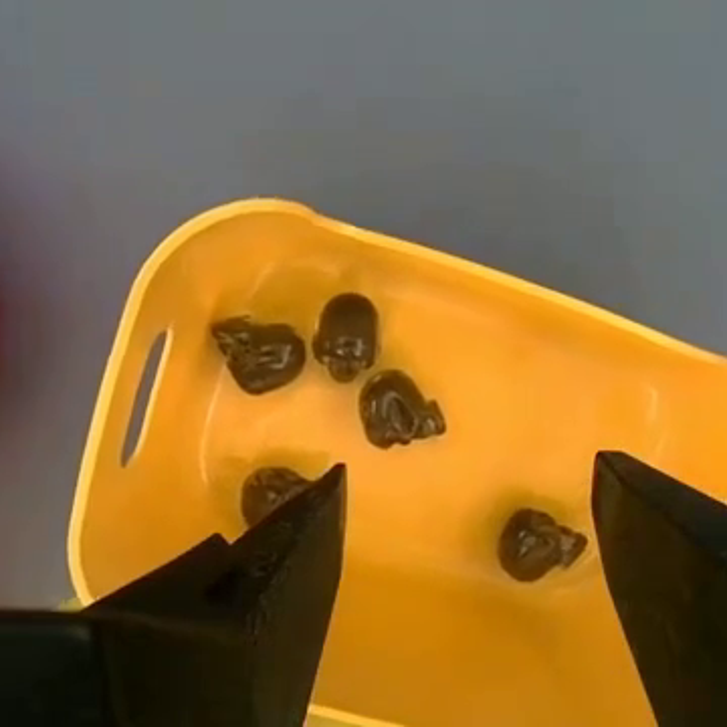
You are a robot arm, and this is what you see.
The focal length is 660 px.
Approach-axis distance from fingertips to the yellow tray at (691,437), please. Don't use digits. Seven centimetres
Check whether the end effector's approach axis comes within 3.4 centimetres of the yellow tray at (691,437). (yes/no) No
